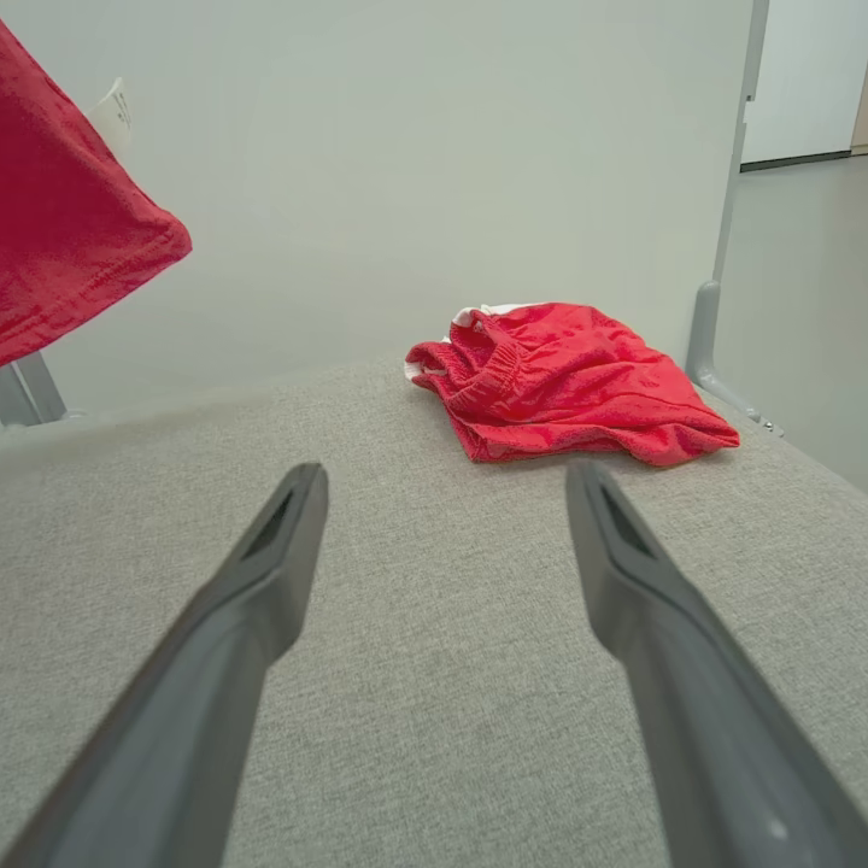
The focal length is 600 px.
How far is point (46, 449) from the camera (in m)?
0.392
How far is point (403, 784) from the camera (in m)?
0.194
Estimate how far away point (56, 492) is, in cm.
34.4
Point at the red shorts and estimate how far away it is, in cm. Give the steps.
Pixel: (570, 380)
Edge pixels: (406, 379), (695, 386)
Span in the image = sqrt((695 - 406)^2 + (386 - 379)^2) = 289 px
True span ≈ 17.9 cm
Depth = focal length * true span / span in the image = 600 * 17.9 / 289 = 37.2 cm
